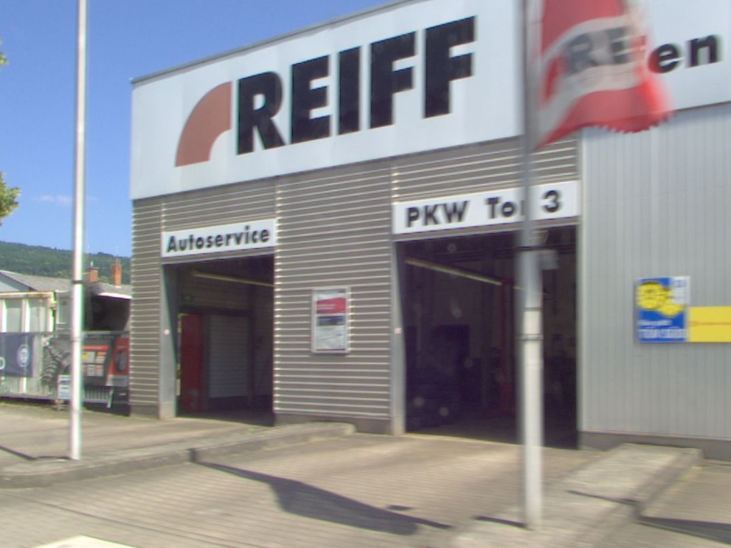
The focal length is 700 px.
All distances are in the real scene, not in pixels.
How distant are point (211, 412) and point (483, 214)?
8484 millimetres

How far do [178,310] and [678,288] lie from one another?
9728 millimetres

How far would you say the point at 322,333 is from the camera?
1187 centimetres

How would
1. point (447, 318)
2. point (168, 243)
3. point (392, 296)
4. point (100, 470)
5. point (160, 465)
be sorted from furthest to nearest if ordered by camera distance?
point (447, 318)
point (168, 243)
point (392, 296)
point (160, 465)
point (100, 470)

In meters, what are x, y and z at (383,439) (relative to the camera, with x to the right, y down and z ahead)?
(0.28, 2.45, 10.69)

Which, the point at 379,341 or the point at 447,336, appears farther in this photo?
the point at 447,336

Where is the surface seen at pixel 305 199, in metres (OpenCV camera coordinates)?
(-1.03, -1.22, 12.39)

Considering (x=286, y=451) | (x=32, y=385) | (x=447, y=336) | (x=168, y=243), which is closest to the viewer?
(x=286, y=451)

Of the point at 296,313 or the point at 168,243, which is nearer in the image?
the point at 296,313

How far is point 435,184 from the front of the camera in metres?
11.0

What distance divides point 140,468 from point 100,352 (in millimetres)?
8339

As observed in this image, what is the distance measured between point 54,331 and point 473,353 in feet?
36.3

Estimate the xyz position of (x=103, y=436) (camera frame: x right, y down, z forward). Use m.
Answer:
(-4.11, 2.46, 11.10)

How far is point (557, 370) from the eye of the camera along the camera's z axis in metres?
18.9

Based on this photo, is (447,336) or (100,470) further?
(447,336)

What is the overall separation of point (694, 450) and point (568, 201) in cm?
354

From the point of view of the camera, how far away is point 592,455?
896 cm

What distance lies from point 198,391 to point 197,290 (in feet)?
7.18

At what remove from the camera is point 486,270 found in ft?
56.3

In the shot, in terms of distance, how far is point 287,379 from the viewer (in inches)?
480

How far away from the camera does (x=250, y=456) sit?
888 centimetres

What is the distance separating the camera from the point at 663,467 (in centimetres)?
724

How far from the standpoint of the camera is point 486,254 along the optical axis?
17.2 m
